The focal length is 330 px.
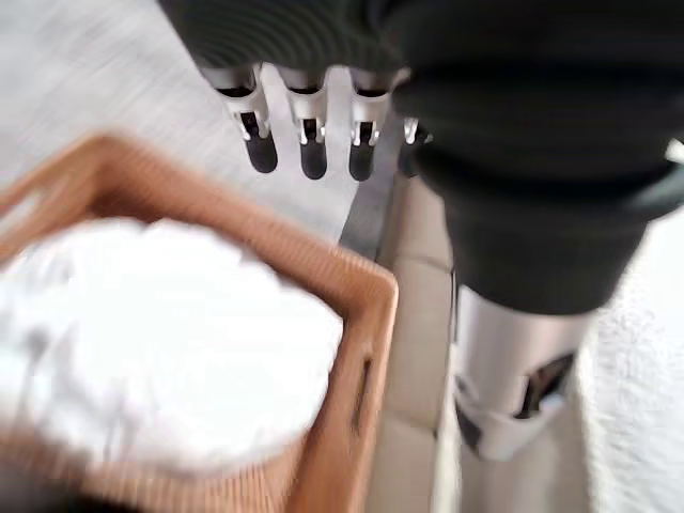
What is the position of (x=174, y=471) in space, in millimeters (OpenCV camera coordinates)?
(-131, 148, 252)

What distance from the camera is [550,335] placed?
0.08 metres

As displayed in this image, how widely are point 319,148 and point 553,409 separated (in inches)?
6.07

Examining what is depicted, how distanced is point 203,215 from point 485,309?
38.0cm

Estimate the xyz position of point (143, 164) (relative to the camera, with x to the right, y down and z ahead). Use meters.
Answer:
(-0.219, -0.119, 0.359)

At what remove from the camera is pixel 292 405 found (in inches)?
12.49

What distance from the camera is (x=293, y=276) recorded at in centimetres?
43.8

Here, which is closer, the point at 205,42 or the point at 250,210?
the point at 205,42

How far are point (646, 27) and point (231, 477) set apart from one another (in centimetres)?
35.6

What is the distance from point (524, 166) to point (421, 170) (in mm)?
20

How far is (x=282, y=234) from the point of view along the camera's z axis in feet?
1.32

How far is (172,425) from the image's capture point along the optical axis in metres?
0.25

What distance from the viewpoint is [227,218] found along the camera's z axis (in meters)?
0.39

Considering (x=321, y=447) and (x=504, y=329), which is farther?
(x=321, y=447)

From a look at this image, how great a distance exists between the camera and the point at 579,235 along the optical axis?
61 mm

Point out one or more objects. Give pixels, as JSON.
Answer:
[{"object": "wicker basket", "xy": [358, 320]}, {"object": "white garment", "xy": [160, 343]}]

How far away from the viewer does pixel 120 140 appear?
347mm

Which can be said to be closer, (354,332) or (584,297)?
(584,297)
